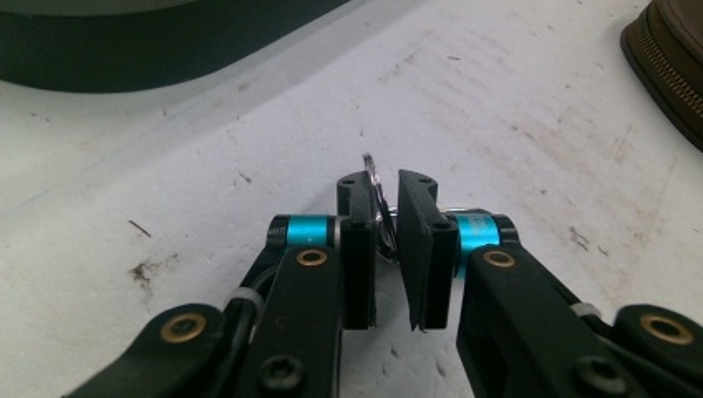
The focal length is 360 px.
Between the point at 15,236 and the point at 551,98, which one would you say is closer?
the point at 15,236

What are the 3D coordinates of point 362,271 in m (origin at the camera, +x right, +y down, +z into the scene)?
(0.002, 0.015, 0.077)

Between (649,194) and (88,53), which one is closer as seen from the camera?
(88,53)

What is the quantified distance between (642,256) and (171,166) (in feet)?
0.564

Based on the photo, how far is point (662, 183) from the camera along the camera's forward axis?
154 millimetres

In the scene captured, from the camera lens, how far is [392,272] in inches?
4.03

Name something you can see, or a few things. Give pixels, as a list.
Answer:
- small metal ring (377, 186)

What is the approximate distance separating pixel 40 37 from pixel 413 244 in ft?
0.398

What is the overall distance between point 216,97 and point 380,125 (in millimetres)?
63

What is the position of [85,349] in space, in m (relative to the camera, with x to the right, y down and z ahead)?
(-0.067, 0.038, 0.090)

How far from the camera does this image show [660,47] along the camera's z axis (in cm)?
17.5

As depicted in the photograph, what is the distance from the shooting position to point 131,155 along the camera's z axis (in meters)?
0.117

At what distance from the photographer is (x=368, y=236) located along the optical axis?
0.075 m

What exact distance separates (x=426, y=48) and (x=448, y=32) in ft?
0.064

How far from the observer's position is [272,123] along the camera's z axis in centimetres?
13.3

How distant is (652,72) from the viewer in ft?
0.585

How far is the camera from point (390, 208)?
0.108m
